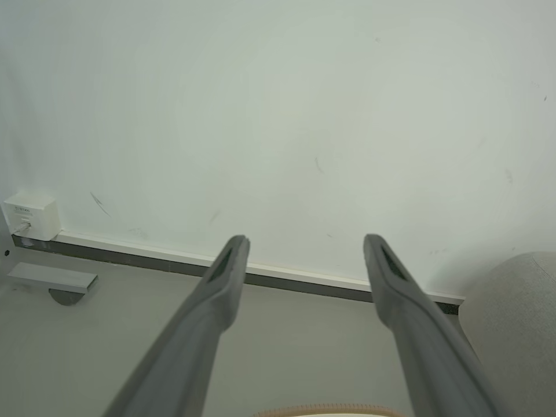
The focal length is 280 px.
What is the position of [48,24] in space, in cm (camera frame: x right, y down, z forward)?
(-39.2, -31.7, 50.0)

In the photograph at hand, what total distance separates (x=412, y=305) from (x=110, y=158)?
67.5 cm

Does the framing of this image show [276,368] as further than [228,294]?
Yes

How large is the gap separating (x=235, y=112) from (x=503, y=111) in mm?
518

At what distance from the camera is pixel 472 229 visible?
648 mm

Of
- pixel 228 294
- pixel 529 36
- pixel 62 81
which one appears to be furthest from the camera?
pixel 62 81

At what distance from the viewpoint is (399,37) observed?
0.47m

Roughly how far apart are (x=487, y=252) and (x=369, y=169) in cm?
40.6

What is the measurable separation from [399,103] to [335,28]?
0.18 metres

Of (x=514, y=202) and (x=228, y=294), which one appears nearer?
(x=228, y=294)

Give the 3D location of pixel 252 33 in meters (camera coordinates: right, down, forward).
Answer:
(-0.042, -0.296, 0.489)

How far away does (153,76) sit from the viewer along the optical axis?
0.53 metres

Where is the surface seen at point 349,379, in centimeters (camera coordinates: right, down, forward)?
(15.1, 36.3, 57.2)

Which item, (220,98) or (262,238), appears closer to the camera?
(220,98)

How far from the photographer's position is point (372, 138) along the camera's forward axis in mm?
559

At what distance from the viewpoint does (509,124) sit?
1.728 feet

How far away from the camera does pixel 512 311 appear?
0.48m

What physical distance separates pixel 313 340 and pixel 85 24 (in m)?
0.76

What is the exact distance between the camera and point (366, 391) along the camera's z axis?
0.55m

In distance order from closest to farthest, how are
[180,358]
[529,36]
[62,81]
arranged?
[180,358] < [529,36] < [62,81]

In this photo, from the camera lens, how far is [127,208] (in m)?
0.67

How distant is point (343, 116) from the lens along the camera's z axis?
54.3 cm

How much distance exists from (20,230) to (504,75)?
1044 mm
